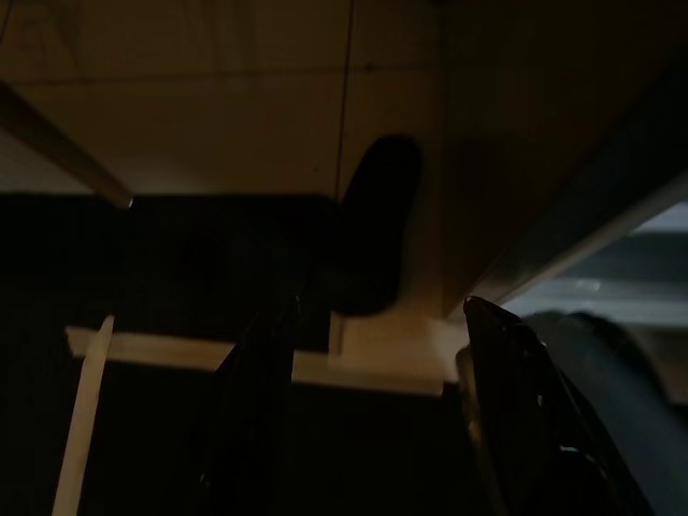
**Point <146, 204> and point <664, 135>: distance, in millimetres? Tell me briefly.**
Around 592 mm, point to point.

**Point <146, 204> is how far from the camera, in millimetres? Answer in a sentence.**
The camera is 577 mm from point <146, 204>.

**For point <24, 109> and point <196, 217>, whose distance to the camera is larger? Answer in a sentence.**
It would be point <196, 217>.

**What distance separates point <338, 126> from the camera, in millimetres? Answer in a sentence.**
Point <338, 126> sits about 572 mm away.

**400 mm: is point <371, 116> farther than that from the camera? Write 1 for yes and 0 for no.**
1

